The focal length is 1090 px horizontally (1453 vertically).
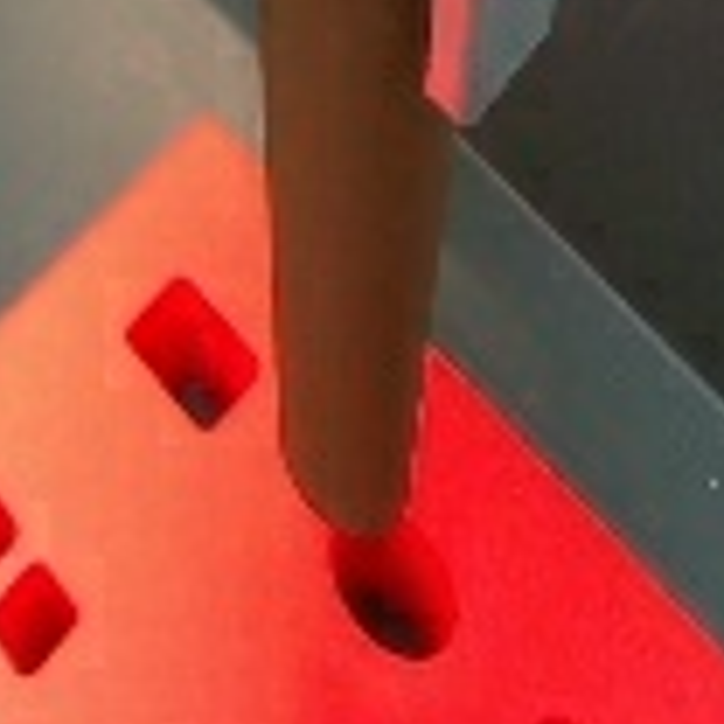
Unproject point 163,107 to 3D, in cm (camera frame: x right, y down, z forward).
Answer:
(-7.6, -7.3, 40.8)

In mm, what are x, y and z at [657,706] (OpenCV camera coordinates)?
(74, 64, 289)

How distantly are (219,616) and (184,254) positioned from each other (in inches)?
3.32

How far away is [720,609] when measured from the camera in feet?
1.15

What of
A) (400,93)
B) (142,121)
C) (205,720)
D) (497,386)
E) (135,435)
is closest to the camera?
(400,93)

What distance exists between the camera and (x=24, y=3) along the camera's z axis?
0.42m

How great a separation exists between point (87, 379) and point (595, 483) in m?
0.17

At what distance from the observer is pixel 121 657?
28.2cm

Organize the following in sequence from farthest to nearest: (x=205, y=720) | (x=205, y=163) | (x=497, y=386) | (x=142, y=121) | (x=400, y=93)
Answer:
(x=142, y=121)
(x=497, y=386)
(x=205, y=163)
(x=205, y=720)
(x=400, y=93)

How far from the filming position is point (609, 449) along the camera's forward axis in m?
0.37

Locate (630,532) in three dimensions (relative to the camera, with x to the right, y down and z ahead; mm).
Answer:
(85, 40, 359)

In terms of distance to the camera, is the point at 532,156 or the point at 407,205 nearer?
the point at 407,205

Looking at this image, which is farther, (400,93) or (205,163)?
(205,163)

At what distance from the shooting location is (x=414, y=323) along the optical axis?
20.1 centimetres

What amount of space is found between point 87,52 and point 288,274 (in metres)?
0.26

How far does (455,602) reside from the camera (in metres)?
0.30

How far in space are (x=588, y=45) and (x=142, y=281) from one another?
155mm

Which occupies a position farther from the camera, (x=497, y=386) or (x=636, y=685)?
(x=497, y=386)

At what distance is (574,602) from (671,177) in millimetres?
117

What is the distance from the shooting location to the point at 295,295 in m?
0.20

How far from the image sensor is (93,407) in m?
0.31

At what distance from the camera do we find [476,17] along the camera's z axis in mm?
125

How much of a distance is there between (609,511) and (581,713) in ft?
0.28
